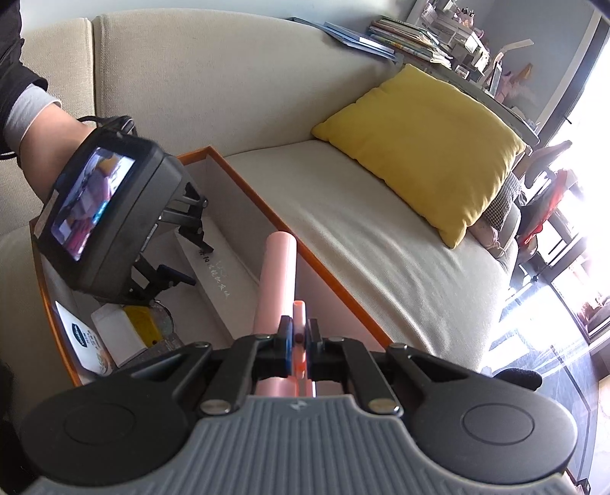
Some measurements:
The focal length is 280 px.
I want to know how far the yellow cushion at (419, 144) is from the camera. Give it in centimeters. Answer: I'd estimate 60.4 cm.
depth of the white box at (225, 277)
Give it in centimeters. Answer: Maybe 35.6 cm.
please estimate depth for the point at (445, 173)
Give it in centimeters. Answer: It's roughly 58.2 cm from the lens.
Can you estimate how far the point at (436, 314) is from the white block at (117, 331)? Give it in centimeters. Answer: Estimated: 46.6 cm.
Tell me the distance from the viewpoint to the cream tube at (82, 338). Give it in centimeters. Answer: I'd say 17.4 cm.
